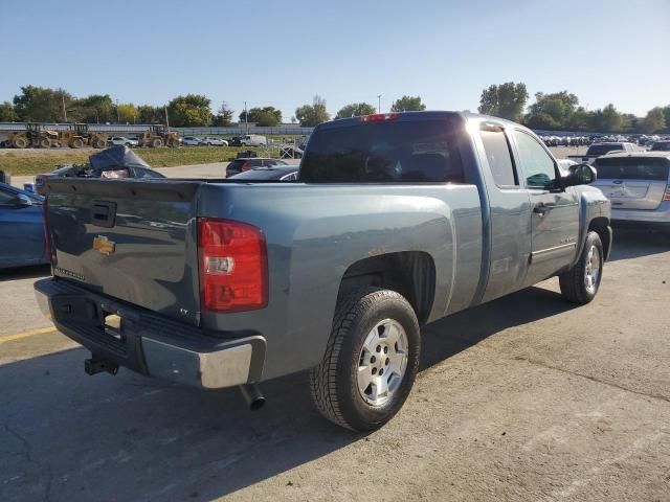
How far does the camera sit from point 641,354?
4.55 metres

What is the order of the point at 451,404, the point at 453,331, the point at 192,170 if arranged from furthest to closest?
the point at 192,170 > the point at 453,331 > the point at 451,404

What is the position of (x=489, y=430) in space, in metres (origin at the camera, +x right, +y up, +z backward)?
(0.94, -1.09, -3.29)

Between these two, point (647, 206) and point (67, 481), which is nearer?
point (67, 481)

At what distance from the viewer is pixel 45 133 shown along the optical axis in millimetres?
49562

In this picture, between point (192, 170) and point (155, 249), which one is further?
point (192, 170)

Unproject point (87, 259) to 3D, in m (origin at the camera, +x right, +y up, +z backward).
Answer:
(-1.49, -0.05, -3.26)

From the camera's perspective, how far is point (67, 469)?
2900 mm

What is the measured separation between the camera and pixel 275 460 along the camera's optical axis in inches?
118

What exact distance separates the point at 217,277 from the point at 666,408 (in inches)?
121

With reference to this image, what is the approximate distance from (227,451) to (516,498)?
61.4 inches

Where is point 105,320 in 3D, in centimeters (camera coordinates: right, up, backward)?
(-135, -41, -319)

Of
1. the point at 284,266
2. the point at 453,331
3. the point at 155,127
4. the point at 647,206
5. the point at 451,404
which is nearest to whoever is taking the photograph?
the point at 284,266

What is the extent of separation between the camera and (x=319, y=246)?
9.04ft

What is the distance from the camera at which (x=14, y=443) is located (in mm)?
3166

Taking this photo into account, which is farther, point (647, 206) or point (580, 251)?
point (647, 206)

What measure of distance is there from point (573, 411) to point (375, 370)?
1368 millimetres

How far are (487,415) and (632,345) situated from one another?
209 cm

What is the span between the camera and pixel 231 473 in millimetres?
2861

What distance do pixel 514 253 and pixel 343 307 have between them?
6.24 ft

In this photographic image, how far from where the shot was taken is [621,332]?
16.8 feet

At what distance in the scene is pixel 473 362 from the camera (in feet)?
14.4

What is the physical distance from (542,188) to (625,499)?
2.88 meters
